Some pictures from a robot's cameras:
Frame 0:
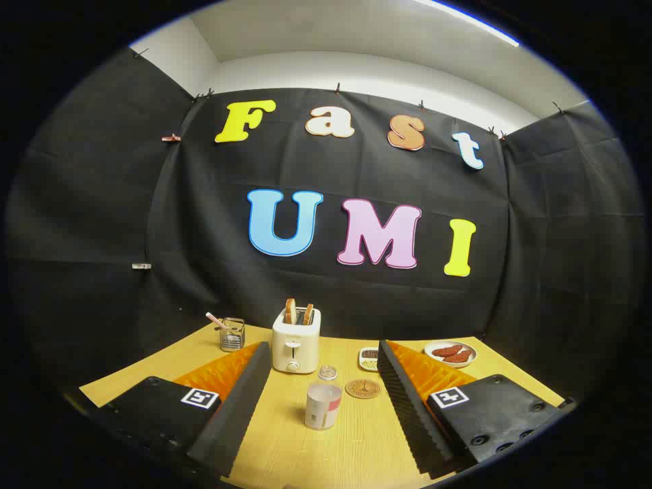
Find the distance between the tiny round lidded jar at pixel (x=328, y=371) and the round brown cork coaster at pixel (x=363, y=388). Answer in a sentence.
I get 254 mm.
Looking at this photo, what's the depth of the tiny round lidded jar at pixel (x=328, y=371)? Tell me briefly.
Somewhere near 290 mm.
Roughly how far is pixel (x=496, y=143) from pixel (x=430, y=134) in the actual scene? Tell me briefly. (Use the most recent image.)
Roughly 596 mm.
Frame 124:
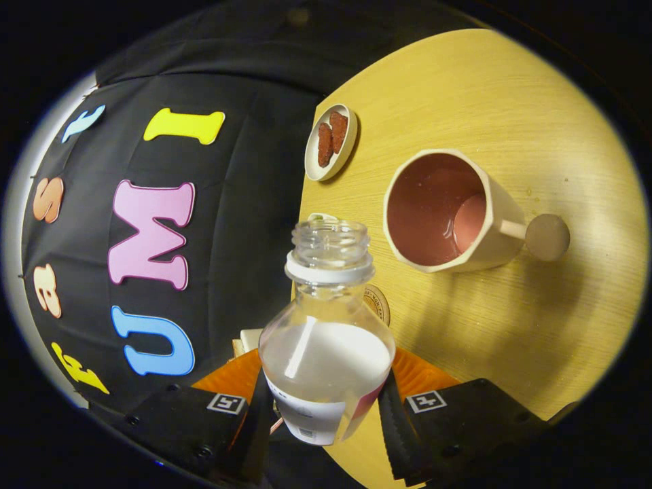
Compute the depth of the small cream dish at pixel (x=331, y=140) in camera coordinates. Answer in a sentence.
Its depth is about 432 mm.
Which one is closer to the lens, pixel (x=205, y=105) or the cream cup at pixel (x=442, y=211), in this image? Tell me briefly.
Should be the cream cup at pixel (x=442, y=211).
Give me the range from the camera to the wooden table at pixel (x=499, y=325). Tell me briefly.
About 145 mm.
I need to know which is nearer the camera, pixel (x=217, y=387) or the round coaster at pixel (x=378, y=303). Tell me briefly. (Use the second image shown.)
Looks like pixel (x=217, y=387).
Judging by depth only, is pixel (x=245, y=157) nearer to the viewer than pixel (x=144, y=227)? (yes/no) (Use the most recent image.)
no
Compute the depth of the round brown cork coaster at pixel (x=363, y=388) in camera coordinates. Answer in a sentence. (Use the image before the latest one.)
That's 439 mm.
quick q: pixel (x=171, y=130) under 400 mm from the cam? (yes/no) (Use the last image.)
no
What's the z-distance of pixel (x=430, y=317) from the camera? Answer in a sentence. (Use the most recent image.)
The depth is 218 mm.
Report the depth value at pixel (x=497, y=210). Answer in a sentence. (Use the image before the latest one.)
Its depth is about 965 mm.
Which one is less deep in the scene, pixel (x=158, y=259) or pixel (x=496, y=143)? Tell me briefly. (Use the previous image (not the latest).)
Should be pixel (x=158, y=259).
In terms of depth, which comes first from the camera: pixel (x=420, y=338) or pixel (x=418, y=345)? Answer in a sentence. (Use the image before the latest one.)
Pixel (x=418, y=345) is closest.
